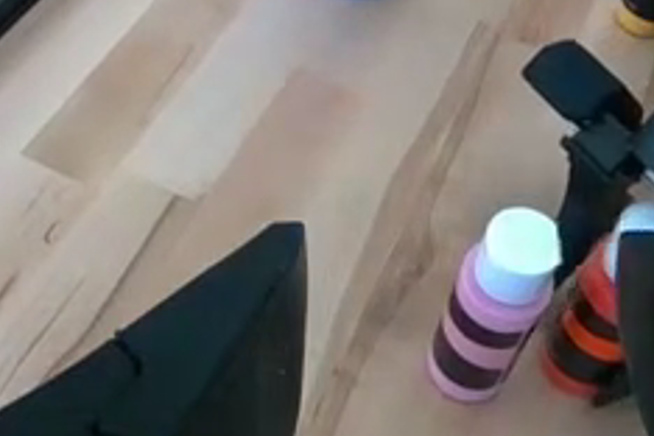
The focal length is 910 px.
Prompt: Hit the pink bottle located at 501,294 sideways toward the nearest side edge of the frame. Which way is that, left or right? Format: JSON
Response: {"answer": "right"}

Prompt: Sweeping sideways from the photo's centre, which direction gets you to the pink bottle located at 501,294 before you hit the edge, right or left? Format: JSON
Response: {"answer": "right"}

